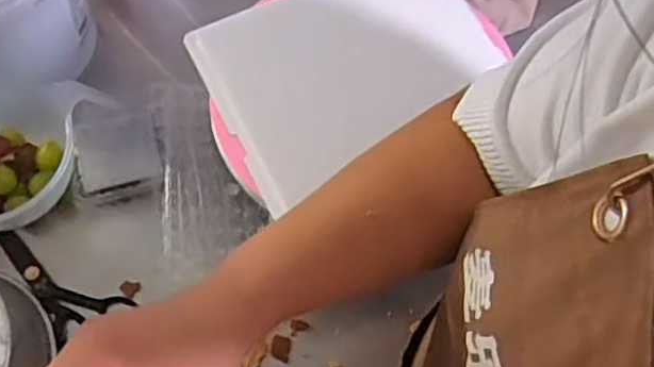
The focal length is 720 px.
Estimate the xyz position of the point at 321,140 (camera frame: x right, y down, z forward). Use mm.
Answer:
(-5, -38, 640)

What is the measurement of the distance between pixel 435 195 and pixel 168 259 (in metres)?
0.346

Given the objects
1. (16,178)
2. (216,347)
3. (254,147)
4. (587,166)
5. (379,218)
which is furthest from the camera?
(16,178)

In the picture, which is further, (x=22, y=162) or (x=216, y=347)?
(x=22, y=162)

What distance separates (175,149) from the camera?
28.93 inches

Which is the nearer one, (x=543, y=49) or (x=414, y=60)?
(x=543, y=49)

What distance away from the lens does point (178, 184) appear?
2.377ft

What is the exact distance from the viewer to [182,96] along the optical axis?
0.776 metres

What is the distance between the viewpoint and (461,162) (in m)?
0.435

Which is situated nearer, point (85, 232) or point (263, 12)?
point (263, 12)

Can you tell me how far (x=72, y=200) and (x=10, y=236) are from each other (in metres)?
0.068

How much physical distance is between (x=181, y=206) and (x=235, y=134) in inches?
4.47

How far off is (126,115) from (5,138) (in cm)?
12.3

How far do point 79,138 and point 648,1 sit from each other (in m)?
0.587

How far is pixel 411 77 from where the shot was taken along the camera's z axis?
67.0 centimetres

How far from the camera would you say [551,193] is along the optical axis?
347 millimetres

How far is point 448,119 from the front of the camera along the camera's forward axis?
453 millimetres

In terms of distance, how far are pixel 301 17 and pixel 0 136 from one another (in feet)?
1.104

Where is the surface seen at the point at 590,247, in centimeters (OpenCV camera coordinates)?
(11.7, 2.8, 32.0)

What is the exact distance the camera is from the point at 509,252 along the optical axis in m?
0.367

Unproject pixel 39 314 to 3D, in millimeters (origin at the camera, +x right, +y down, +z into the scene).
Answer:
(-277, 125, 702)

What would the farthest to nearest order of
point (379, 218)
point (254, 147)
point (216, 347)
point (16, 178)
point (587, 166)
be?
point (16, 178), point (254, 147), point (379, 218), point (216, 347), point (587, 166)

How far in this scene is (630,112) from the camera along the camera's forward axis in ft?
0.986
